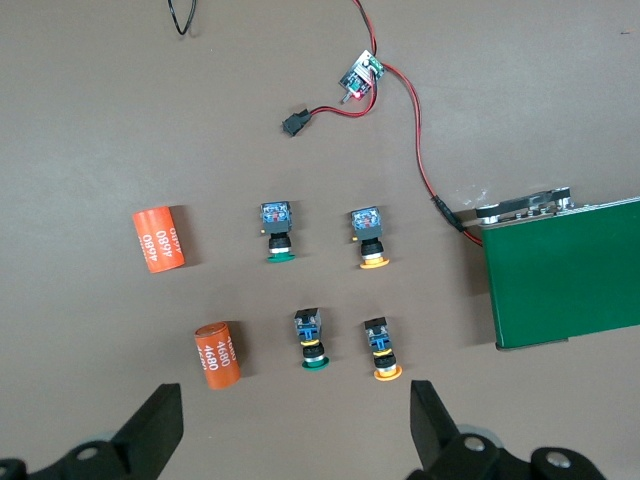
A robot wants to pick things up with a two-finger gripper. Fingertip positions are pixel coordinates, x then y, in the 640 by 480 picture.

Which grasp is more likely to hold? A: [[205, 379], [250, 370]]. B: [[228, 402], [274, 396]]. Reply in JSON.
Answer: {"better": "A", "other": "misses"}

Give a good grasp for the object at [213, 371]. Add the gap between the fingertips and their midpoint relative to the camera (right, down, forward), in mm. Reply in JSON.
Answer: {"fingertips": [[198, 358], [245, 345]], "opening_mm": 71, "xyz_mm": [-142, 152, 543]}

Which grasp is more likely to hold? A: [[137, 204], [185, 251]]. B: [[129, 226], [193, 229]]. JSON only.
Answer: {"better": "B", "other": "finger_hits_object"}

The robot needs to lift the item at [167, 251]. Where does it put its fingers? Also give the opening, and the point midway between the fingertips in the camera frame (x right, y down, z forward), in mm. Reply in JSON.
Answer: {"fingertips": [[136, 247], [192, 228]], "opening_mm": 83, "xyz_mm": [-214, -9, 521]}

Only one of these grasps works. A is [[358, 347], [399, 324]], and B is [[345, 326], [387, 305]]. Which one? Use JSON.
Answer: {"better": "A", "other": "slips"}

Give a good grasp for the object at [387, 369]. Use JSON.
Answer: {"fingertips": [[364, 350], [398, 342]]}

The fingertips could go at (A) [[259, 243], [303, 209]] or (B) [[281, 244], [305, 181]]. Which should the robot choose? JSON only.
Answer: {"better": "A", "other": "finger_hits_object"}

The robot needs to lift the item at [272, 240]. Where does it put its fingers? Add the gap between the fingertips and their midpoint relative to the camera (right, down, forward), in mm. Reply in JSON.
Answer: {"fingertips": [[248, 235], [309, 218]], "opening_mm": 86, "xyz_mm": [-60, -24, 519]}

